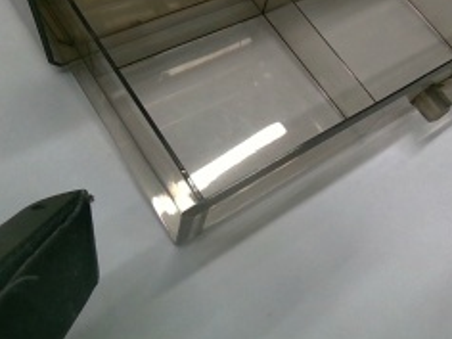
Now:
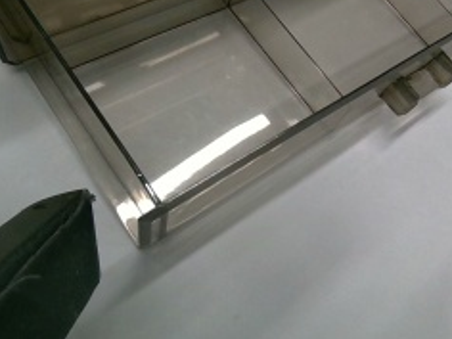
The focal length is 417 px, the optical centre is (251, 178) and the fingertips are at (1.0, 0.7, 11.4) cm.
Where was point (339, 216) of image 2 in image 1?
[369, 219]
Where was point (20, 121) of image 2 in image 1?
[63, 120]
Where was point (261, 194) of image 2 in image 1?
[293, 195]
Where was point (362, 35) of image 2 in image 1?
[393, 43]
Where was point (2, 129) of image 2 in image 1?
[47, 127]
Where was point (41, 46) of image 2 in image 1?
[87, 48]
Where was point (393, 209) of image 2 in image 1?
[423, 214]
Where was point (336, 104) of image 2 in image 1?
[368, 110]
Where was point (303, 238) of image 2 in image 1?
[333, 239]
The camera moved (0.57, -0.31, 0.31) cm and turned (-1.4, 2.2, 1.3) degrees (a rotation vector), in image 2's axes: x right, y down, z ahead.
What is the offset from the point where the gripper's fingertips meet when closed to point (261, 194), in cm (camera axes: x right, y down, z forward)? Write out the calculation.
Same point in image 1: (293, 195)
Lens distortion: small
With the camera's turn undone = (293, 195) rotated by (1.4, -2.2, -1.3) degrees = (277, 184)
Disparity in x = 277 - 261 = 16 px
Pixels from centre = 277 - 251 = 26 px
Depth = (focal length * move right - pixels from centre * move ahead) / disparity = (417 * 0.57 - 26 * 0.31) / 16 = (237.69 - 8.06) / 16 = 229.63 / 16 = 14.4 cm
Right of the camera = (x - centre x) * depth / focal length = (261 - 251) * 14.4 / 417 = 0.3 cm
Down from the camera = (y - centre y) * depth / focal length = (194 - 178) * 14.4 / 417 = 0.6 cm
From the fingertips = (right, down, depth) - fingertips = (0.3, 0.6, 14.4) - (1.0, 0.7, 11.4) = (-0.7, -0.1, 3.0) cm
Would the fingertips close on that exact spot? no
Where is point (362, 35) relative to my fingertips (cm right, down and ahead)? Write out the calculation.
Same point in image 1: (393, 43)
Lens distortion: small
With the camera's turn undone = (393, 43) rotated by (1.4, -2.2, -1.3) degrees = (373, 30)
Disparity in x = 373 - 362 = 11 px
Pixels from centre = 373 - 251 = 122 px
Depth = (focal length * move right - pixels from centre * move ahead) / disparity = (417 * 0.57 - 122 * 0.31) / 11 = (237.69 - 37.82) / 11 = 199.87 / 11 = 18.2 cm
Right of the camera = (x - centre x) * depth / focal length = (362 - 251) * 18.2 / 417 = 4.8 cm
Down from the camera = (y - centre y) * depth / focal length = (35 - 178) * 18.2 / 417 = -6.2 cm
From the fingertips = (right, down, depth) - fingertips = (4.8, -6.2, 18.2) - (1.0, 0.7, 11.4) = (3.8, -6.9, 6.8) cm
Would the fingertips close on that exact spot? no
